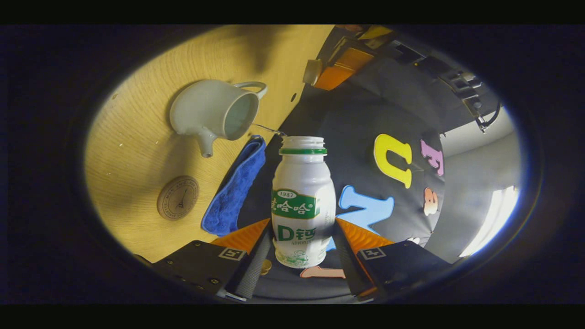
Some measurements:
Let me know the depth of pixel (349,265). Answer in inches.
2.8
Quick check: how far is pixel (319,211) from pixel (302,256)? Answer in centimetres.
6.0
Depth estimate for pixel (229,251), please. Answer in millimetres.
69
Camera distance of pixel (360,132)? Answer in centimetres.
53.9
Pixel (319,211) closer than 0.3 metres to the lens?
Yep
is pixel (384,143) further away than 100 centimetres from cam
Nope
